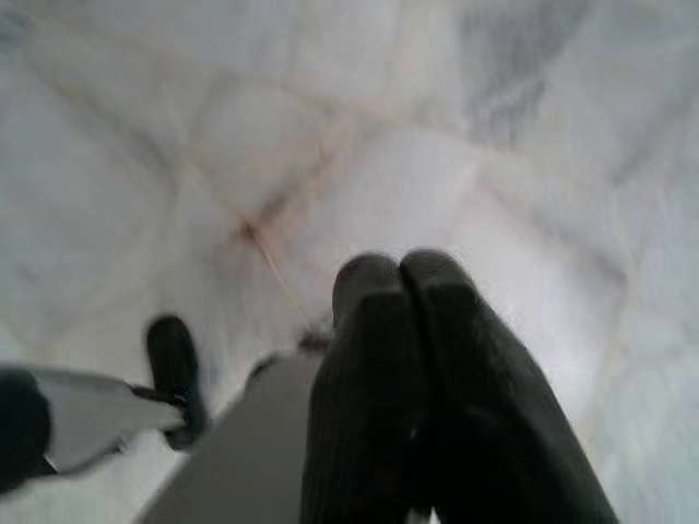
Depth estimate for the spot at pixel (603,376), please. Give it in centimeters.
~61.3 centimeters
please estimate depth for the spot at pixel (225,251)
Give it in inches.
~25.5 inches
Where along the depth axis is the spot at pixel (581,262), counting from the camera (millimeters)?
~618 millimeters
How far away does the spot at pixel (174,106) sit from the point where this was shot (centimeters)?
~66.6 centimeters
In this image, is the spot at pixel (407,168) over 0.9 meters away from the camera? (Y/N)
N
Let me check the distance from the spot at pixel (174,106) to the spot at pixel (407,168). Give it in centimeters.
~36.6 centimeters
